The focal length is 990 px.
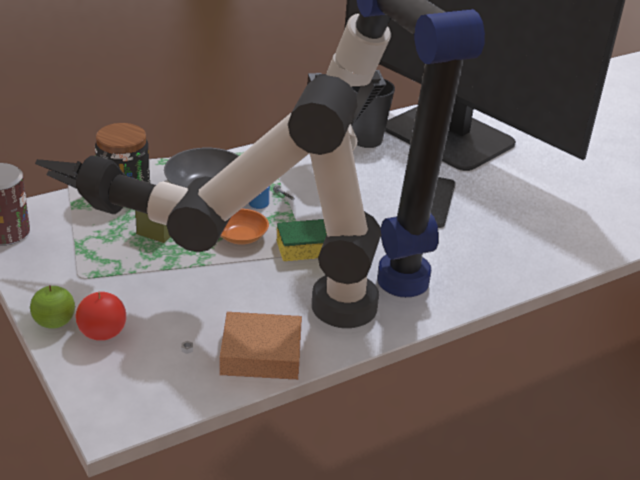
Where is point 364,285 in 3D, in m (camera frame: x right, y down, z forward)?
(0.064, 0.066, 1.421)

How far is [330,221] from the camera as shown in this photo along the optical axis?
1.349m

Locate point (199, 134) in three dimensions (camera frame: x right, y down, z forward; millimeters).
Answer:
(-425, -372, 3478)

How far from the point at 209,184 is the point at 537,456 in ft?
4.376

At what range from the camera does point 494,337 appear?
8.797 feet

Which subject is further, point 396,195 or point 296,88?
point 296,88

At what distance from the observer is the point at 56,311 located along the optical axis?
1357 mm

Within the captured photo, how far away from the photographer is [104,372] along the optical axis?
1.325 meters

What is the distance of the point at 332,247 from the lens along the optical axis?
135.4 cm

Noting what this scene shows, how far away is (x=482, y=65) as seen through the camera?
5.817 feet

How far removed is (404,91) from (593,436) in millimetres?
1816

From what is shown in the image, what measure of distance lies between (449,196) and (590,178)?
0.947 ft

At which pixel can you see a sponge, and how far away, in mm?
(300,239), 1534 mm

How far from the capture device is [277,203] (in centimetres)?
167.6

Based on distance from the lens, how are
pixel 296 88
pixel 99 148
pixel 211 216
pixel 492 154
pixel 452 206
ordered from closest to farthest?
1. pixel 211 216
2. pixel 99 148
3. pixel 452 206
4. pixel 492 154
5. pixel 296 88

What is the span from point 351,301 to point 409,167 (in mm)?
211

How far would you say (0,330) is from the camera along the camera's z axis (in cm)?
258.8

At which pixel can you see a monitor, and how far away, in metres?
[518, 75], 1.725 metres

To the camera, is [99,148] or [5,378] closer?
[99,148]
